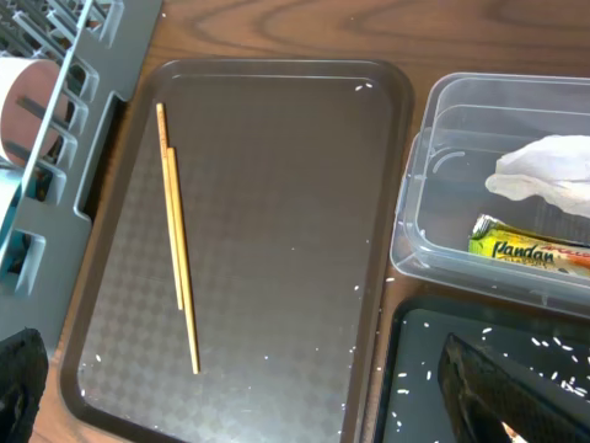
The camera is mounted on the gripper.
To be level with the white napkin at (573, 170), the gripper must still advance 21.6 centimetres.
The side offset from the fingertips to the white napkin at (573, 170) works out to 25.1 centimetres right.
